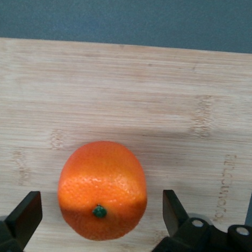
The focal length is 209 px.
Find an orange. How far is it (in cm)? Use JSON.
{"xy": [102, 190], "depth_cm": 13.2}
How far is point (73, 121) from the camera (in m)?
0.180
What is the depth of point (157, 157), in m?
0.184
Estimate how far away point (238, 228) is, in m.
0.098
